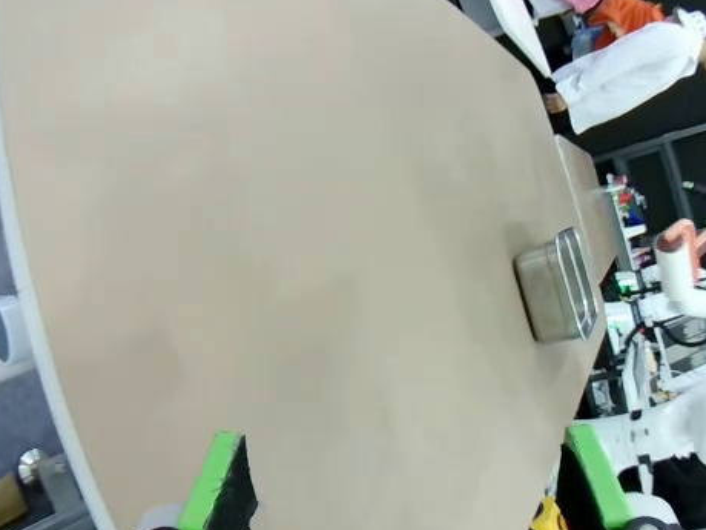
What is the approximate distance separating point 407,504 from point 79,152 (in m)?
0.25

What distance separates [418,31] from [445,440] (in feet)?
1.35

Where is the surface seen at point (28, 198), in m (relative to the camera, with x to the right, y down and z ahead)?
(-0.110, -0.023, 0.166)

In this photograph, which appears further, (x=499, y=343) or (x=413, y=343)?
(x=499, y=343)

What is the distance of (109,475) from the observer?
16.3 cm

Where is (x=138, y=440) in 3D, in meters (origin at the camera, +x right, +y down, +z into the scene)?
(-0.075, 0.059, 0.177)

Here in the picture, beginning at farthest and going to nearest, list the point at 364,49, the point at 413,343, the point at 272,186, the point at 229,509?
the point at 364,49 > the point at 413,343 > the point at 272,186 > the point at 229,509

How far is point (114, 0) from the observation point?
0.22 meters

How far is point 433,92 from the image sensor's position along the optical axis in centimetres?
53.6

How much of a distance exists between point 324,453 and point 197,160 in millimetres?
148

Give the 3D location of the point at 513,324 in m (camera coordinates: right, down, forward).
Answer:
(0.164, 0.061, 0.551)

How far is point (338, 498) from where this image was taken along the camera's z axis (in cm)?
25.4

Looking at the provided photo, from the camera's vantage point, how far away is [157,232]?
21.2 centimetres

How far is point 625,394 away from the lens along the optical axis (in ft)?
6.65

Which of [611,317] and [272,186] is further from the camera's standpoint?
[611,317]

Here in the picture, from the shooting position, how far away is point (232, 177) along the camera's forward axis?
257mm

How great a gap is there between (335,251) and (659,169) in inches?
171.83

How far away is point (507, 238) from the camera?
0.61m

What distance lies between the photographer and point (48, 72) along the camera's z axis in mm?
181

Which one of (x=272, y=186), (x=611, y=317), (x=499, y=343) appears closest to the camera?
(x=272, y=186)

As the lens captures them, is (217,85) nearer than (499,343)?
Yes

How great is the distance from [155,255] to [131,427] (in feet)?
0.22

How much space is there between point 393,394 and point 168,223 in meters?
0.17
